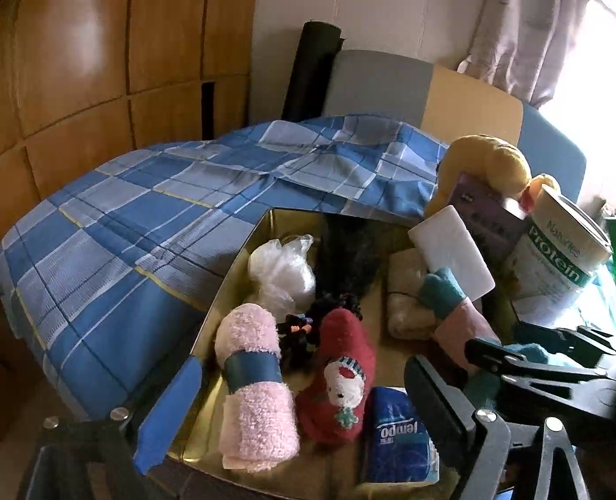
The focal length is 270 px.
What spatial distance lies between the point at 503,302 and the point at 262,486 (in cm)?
27.8

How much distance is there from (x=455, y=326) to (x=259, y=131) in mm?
691

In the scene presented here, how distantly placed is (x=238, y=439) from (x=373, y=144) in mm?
693

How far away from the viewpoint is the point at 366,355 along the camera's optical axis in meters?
0.17

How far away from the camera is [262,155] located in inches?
23.09

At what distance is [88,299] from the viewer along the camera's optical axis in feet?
0.75

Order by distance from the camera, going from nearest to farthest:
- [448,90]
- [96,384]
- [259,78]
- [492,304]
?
[96,384] → [492,304] → [448,90] → [259,78]

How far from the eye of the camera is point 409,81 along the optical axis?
0.81m

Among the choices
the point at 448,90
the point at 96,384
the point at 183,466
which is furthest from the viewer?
the point at 448,90

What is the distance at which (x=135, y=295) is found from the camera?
24.5 centimetres

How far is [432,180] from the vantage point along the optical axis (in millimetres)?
541

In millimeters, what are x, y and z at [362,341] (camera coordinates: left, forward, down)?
(-38, 179, 63)

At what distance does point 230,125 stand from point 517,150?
4.052 ft

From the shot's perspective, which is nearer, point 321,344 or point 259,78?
point 321,344

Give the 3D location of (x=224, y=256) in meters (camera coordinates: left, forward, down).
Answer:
(0.098, 0.310, 0.007)

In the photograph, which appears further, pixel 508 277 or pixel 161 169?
pixel 161 169

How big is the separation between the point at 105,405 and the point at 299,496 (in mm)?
169

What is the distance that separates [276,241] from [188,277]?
109 millimetres

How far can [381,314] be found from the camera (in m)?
0.26

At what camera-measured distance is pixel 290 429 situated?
0.442 feet

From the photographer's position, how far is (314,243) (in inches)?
11.73

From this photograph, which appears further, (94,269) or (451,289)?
(94,269)

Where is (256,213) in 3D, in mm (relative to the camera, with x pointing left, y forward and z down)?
(74, 388, -54)
